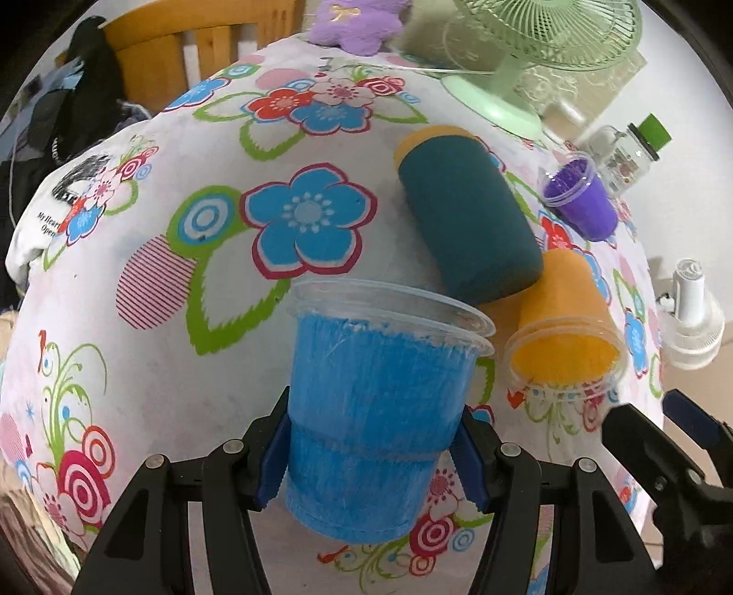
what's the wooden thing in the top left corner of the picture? it looks like the back of a wooden chair.
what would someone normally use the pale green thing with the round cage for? it's a fan, so it's used to blow air and cool people down.
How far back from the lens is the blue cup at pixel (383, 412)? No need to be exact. 7 cm
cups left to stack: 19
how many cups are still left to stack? 19 cups
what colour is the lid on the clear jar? the jar's lid is green.
